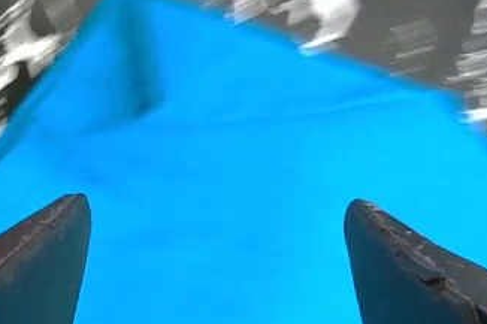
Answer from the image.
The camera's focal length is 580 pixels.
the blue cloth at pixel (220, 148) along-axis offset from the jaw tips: 4.3 in
